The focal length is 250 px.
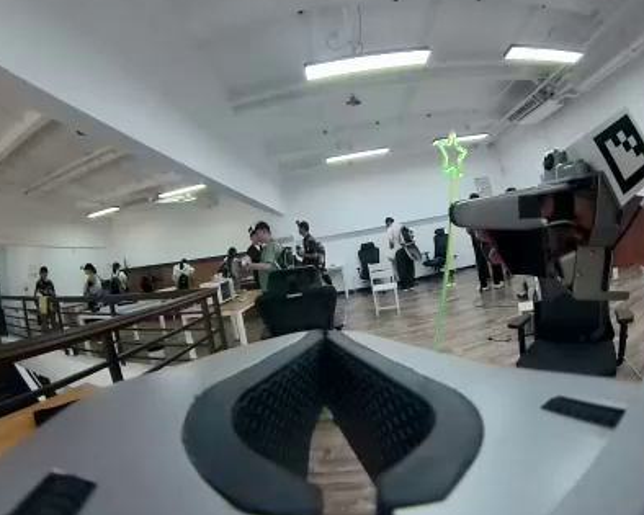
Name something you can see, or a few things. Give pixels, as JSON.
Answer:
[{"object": "star stick", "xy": [453, 187]}]

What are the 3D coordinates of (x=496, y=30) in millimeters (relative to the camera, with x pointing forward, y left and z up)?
(2017, -2408, 2972)

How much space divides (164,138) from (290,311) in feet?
5.584

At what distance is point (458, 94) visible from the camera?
3386 millimetres

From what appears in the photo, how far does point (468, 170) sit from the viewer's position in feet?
17.354

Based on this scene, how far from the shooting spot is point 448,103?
368.2 cm

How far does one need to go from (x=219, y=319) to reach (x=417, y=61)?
3.207 meters

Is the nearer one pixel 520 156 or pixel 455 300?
pixel 455 300

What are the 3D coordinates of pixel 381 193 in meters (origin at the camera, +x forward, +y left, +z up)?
(5.449, -1.386, 1.452)

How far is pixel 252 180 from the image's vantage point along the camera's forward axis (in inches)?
146.22

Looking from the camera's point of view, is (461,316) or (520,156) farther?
(520,156)

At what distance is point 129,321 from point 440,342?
2.821 m

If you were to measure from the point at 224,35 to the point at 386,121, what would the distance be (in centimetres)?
326.2

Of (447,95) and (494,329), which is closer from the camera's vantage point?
(494,329)

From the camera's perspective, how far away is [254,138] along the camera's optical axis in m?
3.934

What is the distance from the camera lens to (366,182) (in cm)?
542.8

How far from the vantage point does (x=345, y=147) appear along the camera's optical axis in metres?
4.910

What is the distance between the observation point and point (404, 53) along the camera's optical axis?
1.675 m
